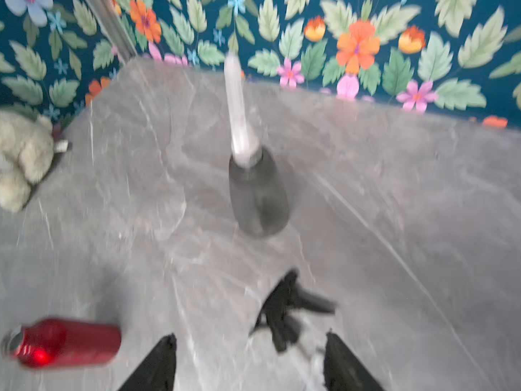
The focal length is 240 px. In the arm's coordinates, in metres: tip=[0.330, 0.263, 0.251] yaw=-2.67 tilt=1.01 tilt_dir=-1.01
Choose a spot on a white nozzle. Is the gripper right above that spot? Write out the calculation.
White nozzle: pixel (245, 141)
Spot straight below the gripper: (274, 362)
Offset right in the image ≈ -0.008 m
Offset up in the image ≈ 0.167 m
Image right, in the arm's axes = (cos(yaw), sin(yaw)) = (cos(-2.67), sin(-2.67)) = (-0.891, -0.454)
Image up, in the arm's axes = (-sin(yaw), cos(yaw)) = (0.454, -0.891)
Move = offset right * image right + offset up * image up = -0.008 * (-0.891, -0.454) + 0.167 * (0.454, -0.891) = (0.083, -0.145) m
Target = tip + move = (0.330, 0.263) + (0.083, -0.145) = (0.413, 0.118) m
Distance to move = sqrt(0.083^2 + (-0.145)^2) = 0.167 m
Lined up (within 0.02 m)? 0.167 >= 0.02, so no
